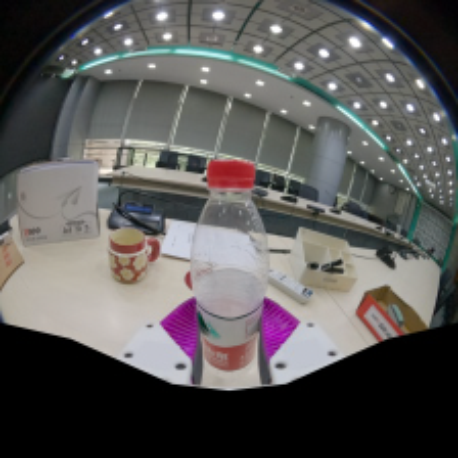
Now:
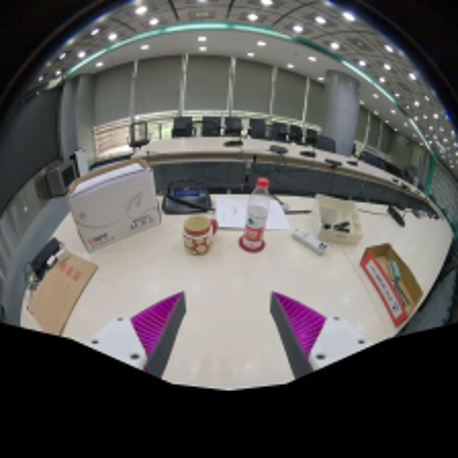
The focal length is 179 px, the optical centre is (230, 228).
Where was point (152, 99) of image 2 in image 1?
[145, 125]
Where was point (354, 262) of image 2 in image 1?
[349, 312]
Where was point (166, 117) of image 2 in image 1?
[154, 148]
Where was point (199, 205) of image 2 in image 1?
[149, 225]
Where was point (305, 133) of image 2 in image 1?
[288, 184]
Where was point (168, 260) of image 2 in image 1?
[86, 280]
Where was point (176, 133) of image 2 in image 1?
[159, 165]
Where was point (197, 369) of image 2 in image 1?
out of view
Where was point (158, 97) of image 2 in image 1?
[151, 125]
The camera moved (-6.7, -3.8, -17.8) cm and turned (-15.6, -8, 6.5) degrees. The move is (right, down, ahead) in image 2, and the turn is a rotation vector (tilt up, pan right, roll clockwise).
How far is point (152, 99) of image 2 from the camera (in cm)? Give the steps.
Match in image 1: (145, 125)
Lens distortion: too large to triangulate
Estimated depth ≈ 351.2 cm
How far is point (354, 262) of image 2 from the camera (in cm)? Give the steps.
Match in image 1: (349, 312)
Lens distortion: too large to triangulate
Estimated depth ≈ 54.2 cm
